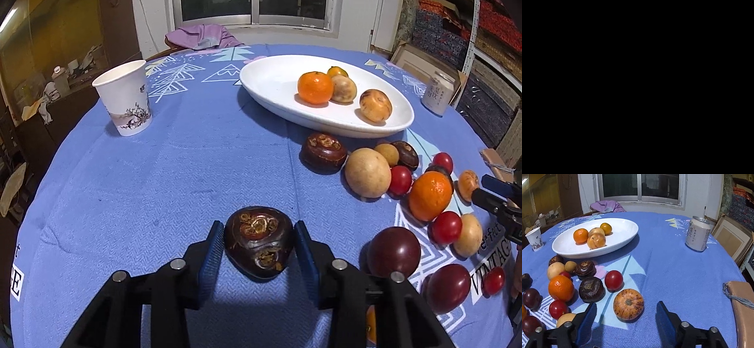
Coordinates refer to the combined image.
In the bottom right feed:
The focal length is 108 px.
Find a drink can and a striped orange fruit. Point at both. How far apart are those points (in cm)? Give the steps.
Drink can: at (697, 234), depth ≈ 22.1 cm
Striped orange fruit: at (628, 306), depth ≈ 12.3 cm
Gap across the image ≈ 22.9 cm
Depth gap = 22.1 − 12.3 = 9.8 cm
Total distance = √(gap across the image² + depth gap²) = √(22.9² + 9.8²) = 24.9 cm
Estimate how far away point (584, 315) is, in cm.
8.5
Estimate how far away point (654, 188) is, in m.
1.02
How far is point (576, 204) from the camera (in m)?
1.10
